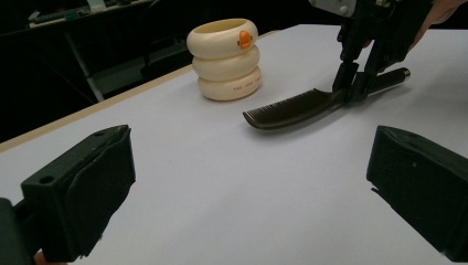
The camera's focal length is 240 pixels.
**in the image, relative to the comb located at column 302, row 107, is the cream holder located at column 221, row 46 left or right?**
left

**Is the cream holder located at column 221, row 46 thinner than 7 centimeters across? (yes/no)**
no

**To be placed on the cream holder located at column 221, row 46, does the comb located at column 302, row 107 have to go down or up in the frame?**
up

